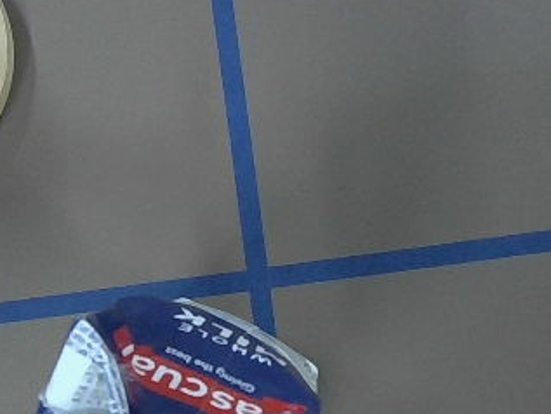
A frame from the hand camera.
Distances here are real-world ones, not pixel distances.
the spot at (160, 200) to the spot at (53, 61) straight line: 3 inches
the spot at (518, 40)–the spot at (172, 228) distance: 7 inches
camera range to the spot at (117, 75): 15 inches
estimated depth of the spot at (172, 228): 15 inches
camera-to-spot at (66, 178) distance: 15 inches
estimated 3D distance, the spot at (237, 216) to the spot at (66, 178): 3 inches
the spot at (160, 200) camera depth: 15 inches
